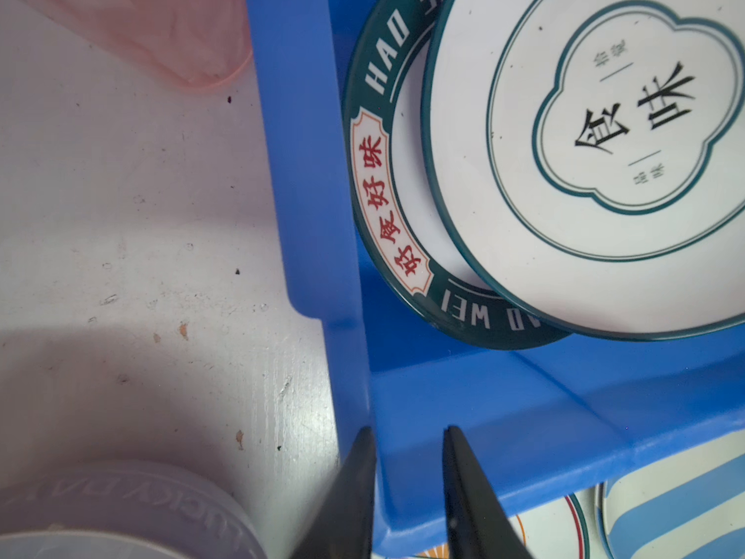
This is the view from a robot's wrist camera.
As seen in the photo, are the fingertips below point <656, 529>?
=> No.
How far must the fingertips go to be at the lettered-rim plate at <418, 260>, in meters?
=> 0.094 m away.
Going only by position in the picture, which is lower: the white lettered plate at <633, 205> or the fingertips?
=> In the picture, the fingertips appear lower than the white lettered plate at <633, 205>.
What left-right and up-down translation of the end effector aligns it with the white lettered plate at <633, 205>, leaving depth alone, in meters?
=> Move 0.111 m to the right and 0.037 m up.
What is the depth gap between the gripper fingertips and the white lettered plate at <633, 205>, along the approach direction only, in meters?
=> Estimated 0.093 m.
